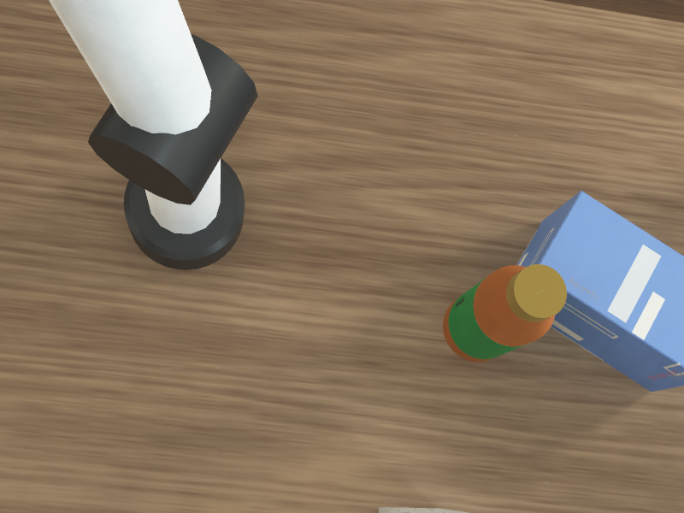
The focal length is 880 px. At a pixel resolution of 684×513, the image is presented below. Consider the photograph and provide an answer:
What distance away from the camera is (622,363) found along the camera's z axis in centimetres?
58.5

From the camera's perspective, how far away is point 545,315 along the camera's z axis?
47.4cm

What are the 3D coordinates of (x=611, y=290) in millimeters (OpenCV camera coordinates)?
(166, 21, 539)

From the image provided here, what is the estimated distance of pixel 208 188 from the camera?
1.586 ft

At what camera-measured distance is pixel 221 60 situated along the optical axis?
1.341 ft

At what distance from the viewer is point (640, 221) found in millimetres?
631

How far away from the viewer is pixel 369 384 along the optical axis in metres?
0.576

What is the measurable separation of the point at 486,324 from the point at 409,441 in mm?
110

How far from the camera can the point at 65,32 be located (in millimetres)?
606

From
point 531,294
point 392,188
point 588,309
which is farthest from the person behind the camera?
point 392,188

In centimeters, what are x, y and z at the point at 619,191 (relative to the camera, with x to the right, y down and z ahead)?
(20.1, -4.7, 63.5)

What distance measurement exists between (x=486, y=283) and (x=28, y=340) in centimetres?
28.7

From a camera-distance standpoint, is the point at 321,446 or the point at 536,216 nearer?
the point at 321,446

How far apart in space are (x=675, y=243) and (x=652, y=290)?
10.4 cm

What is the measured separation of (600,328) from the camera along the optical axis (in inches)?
21.84

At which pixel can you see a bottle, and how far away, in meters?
(504,311), 0.493 meters

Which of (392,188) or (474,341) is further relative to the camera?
(392,188)

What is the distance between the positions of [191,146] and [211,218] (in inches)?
5.79
